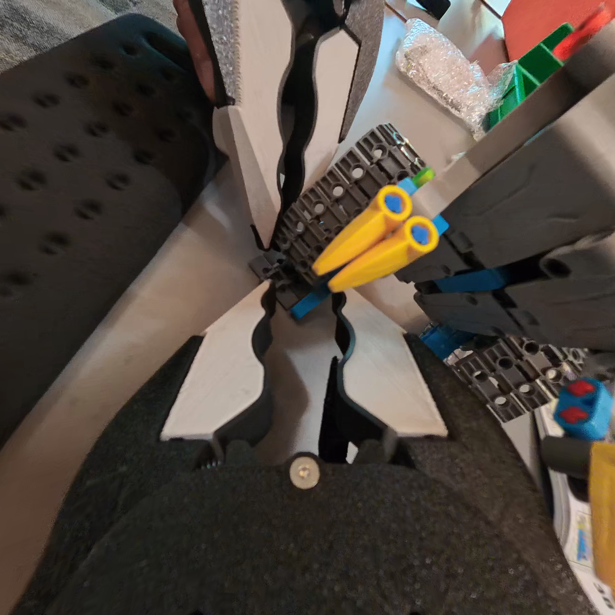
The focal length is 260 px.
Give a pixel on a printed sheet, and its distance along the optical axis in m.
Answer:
(572, 532), 0.173 m

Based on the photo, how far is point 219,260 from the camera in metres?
0.158

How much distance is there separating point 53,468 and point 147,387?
2.94 inches

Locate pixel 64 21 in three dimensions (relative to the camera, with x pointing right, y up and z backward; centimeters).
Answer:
(-90.0, 106.2, -95.7)

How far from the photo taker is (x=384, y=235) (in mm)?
69

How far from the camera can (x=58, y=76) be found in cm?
13.4

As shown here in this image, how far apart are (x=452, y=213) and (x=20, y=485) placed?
7.26 inches

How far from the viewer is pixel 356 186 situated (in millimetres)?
125

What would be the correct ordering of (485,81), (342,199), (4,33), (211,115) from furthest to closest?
(4,33) → (485,81) → (211,115) → (342,199)

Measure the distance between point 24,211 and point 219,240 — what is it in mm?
84

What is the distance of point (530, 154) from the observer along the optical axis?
56 mm

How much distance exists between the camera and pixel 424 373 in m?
0.078

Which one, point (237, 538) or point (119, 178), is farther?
point (119, 178)

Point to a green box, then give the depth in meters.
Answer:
(532, 66), 0.363 meters

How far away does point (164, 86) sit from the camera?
158 mm

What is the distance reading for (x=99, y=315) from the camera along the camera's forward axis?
0.120m

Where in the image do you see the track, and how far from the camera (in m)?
(339, 199), 0.128 m

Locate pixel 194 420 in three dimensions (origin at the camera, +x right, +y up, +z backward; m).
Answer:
(-0.028, -0.028, -0.065)

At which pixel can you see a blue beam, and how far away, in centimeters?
[309,306], 15.5 centimeters

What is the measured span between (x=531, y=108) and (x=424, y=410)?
3.04 inches

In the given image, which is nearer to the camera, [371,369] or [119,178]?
[371,369]
